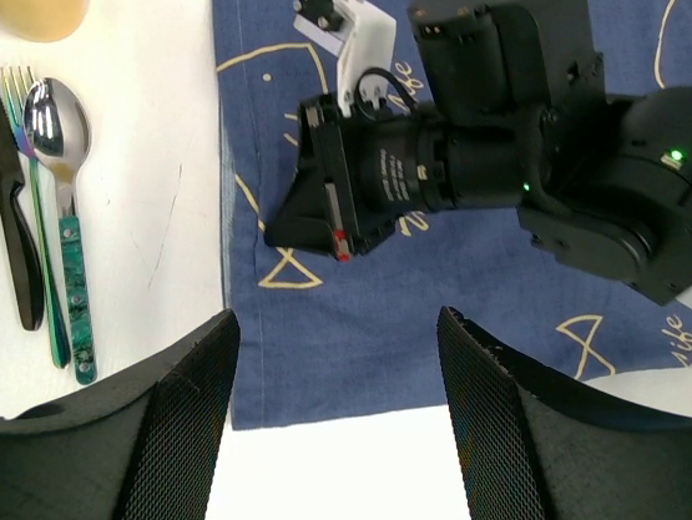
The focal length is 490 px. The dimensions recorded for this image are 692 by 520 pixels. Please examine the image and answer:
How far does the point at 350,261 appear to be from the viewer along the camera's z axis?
0.38 metres

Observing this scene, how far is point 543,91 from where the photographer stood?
201 mm

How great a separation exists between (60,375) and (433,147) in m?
0.28

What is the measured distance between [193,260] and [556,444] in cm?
32.4

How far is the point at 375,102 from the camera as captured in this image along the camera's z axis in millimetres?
300

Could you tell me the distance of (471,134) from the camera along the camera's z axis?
24.9cm

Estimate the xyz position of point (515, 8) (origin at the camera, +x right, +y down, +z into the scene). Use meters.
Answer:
(0.064, -0.095, 0.182)

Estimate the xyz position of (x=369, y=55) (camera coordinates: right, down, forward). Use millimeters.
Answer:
(14, -117, 278)

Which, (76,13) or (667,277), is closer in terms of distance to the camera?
(667,277)

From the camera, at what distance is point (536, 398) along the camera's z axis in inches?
3.16

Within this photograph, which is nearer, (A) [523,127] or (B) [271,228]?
(A) [523,127]

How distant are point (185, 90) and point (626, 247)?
0.33 metres

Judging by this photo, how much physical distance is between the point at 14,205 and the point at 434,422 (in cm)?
34.3

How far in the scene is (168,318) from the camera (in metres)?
0.35

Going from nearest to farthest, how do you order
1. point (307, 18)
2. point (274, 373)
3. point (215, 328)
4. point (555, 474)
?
point (555, 474) < point (215, 328) < point (307, 18) < point (274, 373)

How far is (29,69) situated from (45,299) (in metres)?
0.17

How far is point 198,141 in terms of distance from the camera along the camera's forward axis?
376 millimetres

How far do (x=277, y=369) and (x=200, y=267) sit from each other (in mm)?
94

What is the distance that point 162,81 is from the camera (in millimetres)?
378

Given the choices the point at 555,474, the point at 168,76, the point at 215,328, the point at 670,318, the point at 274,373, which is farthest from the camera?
the point at 670,318

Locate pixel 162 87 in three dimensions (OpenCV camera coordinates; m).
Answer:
(-0.143, -0.134, 0.377)

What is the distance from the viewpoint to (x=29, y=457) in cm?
5.1
